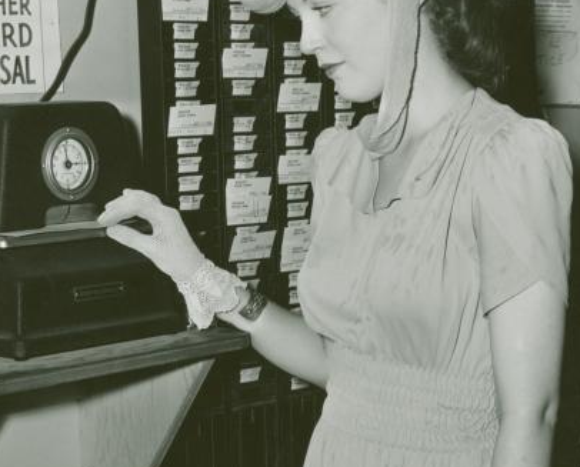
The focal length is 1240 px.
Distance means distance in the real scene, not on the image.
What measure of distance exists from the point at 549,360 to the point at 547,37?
1916mm

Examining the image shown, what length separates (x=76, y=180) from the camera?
86.0 inches

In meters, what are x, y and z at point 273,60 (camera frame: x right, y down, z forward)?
(-0.03, -0.37, 2.61)

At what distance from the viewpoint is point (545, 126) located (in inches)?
65.2

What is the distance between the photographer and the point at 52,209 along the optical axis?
2.14 meters

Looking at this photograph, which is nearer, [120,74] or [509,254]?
[509,254]

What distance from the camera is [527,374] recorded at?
1527 mm

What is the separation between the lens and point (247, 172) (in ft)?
8.59

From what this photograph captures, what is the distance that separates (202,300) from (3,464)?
0.70 m

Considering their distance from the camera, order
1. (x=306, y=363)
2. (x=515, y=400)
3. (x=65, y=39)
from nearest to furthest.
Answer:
(x=515, y=400), (x=306, y=363), (x=65, y=39)

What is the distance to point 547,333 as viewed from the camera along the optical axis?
1.56 m

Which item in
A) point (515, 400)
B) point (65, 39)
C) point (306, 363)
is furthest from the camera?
point (65, 39)

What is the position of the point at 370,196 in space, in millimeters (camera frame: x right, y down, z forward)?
(118, -54, 1811)

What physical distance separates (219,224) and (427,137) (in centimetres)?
94

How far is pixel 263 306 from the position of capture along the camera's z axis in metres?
2.02

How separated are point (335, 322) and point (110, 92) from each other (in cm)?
94

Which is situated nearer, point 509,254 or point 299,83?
point 509,254

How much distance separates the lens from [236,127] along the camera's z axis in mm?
2583

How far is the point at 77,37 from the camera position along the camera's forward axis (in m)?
2.45

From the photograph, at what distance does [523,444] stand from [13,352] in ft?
2.99

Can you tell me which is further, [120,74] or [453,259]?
[120,74]

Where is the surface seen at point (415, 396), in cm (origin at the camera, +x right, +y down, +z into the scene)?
(17, 23, 172)

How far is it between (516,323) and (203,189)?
1126 millimetres
